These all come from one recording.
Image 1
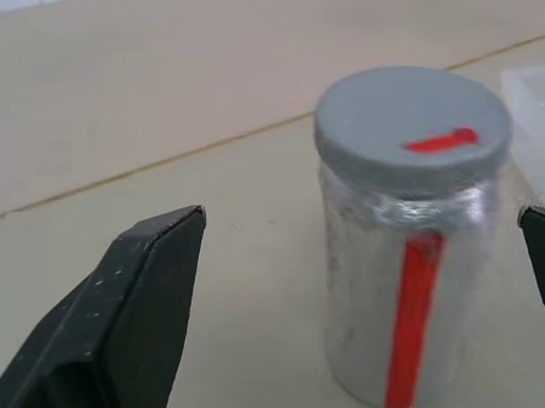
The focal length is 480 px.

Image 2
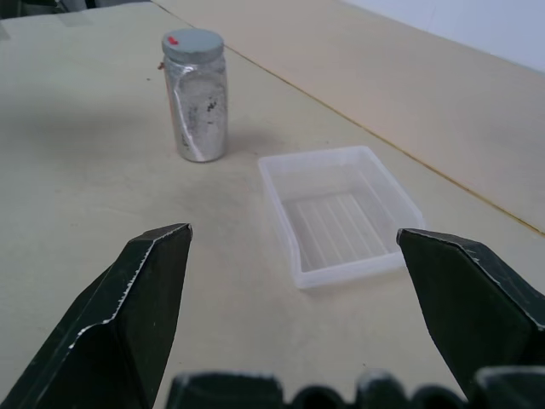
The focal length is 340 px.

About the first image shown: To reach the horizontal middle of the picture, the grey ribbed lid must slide left.
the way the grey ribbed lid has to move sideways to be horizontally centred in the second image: right.
